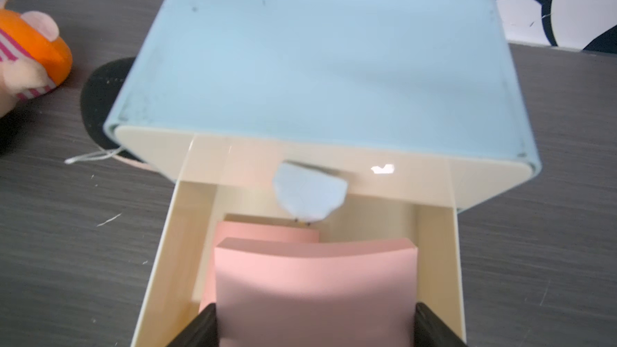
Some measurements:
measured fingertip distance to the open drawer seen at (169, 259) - 9 cm
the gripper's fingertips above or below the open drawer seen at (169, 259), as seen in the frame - below
